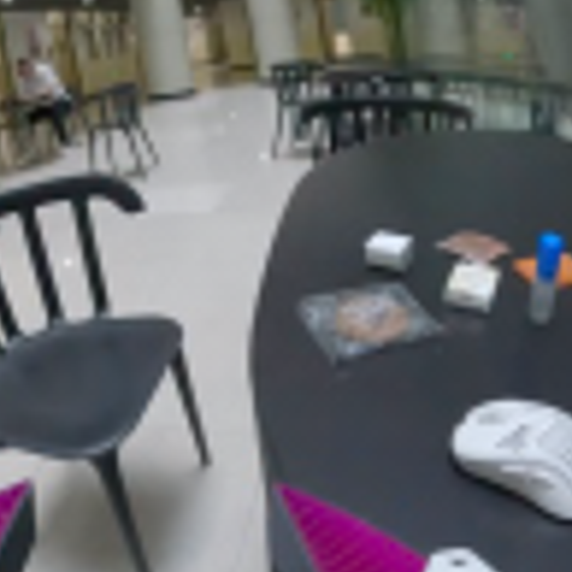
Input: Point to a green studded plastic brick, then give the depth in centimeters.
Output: Not in the image
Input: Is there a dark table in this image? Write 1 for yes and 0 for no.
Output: 1
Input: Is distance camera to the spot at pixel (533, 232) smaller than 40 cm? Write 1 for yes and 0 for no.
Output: 0
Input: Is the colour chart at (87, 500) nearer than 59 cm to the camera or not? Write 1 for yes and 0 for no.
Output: Not in this picture
